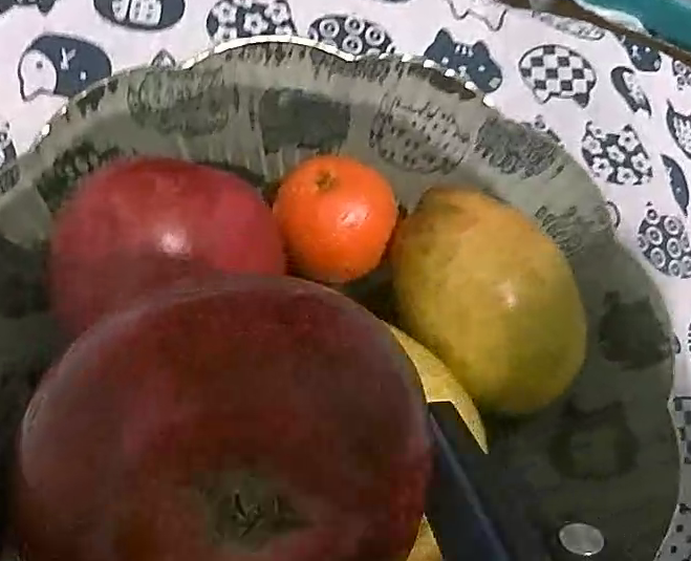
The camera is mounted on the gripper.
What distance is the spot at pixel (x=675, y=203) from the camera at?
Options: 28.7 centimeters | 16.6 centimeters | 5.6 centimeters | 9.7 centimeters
28.7 centimeters
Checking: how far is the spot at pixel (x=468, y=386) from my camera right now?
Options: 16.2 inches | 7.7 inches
7.7 inches
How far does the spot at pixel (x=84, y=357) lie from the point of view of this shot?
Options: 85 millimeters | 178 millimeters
85 millimeters
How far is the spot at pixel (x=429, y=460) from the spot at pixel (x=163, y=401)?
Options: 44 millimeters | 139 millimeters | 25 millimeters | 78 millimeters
44 millimeters
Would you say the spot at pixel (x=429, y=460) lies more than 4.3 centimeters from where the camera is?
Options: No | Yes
Yes
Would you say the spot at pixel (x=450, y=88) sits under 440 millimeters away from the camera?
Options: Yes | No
Yes
